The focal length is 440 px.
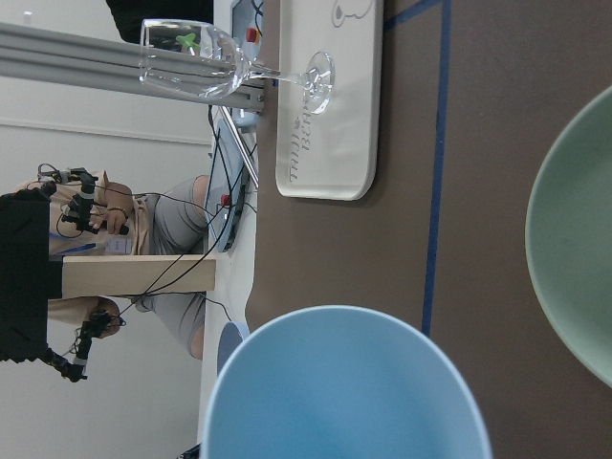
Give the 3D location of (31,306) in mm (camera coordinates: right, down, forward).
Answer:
(-678, 183, 1092)

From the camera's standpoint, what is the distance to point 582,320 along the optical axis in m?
0.204

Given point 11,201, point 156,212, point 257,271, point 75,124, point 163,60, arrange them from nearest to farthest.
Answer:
1. point 163,60
2. point 257,271
3. point 11,201
4. point 156,212
5. point 75,124

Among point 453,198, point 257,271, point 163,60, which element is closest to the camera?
point 453,198

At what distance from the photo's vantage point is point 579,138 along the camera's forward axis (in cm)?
20.2

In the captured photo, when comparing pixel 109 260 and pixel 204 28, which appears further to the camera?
pixel 109 260

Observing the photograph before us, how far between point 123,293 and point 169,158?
1405mm

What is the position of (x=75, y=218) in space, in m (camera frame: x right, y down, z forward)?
(-0.666, -0.039, 1.278)

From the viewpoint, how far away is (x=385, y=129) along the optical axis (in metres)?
0.412

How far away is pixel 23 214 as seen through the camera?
3.512ft

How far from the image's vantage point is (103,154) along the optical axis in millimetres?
2296

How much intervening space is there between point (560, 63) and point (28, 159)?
2411 mm

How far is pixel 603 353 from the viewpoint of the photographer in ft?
0.627

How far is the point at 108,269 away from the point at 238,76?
87.5 centimetres

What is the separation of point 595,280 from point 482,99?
0.155 m

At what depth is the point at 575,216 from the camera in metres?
0.215

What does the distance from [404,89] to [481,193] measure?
0.420 feet

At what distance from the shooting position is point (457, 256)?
13.14 inches

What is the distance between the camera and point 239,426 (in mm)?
169

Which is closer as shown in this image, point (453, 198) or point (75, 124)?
point (453, 198)

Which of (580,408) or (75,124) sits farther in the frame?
(75,124)

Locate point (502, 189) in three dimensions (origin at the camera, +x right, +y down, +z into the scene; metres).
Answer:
(0.132, -0.028, 0.299)

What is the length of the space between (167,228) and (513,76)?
139.0 centimetres
